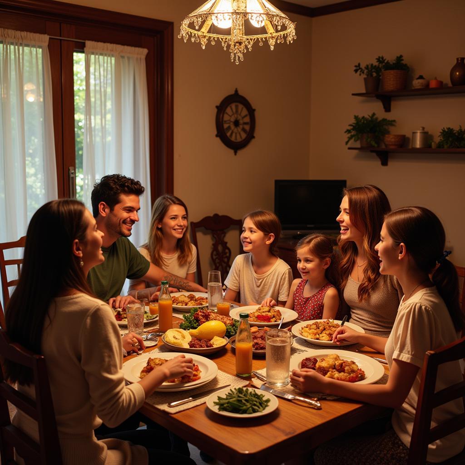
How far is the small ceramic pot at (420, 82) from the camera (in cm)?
417.6
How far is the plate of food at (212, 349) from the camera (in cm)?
192.4
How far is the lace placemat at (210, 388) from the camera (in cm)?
159.3
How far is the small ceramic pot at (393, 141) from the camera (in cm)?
440.6
